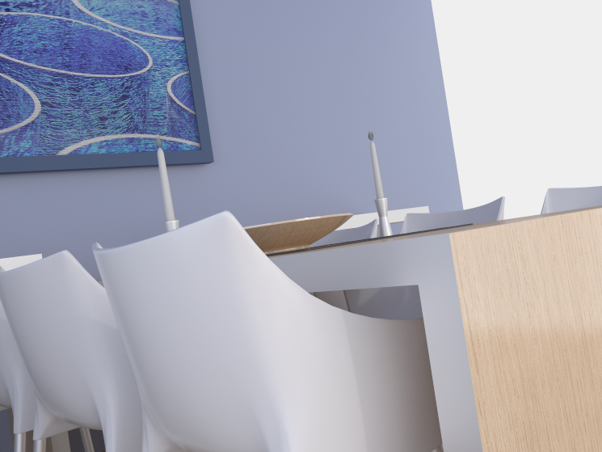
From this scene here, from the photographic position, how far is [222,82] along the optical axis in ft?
11.9

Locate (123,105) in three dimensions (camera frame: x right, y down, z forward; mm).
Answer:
(-789, -534, 3189)

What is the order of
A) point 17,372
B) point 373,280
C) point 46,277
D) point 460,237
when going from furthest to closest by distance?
point 17,372 > point 46,277 > point 373,280 > point 460,237

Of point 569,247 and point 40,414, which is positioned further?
point 40,414

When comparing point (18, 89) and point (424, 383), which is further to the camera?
point (18, 89)

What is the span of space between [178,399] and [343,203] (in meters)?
3.03

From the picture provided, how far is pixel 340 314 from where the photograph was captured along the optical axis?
1042 mm

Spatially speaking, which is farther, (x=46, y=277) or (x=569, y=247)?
(x=46, y=277)

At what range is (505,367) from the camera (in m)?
1.01

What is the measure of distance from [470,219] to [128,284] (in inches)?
66.1

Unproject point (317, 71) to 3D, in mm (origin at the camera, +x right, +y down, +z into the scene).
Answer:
(96, -869, 4048)

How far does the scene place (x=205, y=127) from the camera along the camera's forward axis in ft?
11.3

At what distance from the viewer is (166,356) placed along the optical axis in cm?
105

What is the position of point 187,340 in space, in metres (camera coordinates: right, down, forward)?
(-0.16, 0.16, 1.02)

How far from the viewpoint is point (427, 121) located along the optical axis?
4.59 m

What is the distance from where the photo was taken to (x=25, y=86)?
2.93 metres

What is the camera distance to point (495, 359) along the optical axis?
100 cm

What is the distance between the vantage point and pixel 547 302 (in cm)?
109

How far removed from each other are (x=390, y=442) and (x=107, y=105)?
2.44 m

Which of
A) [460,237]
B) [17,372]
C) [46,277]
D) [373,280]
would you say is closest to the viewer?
[460,237]

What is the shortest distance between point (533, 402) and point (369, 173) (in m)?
3.22

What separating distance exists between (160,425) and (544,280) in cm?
67

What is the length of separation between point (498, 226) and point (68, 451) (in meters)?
1.96
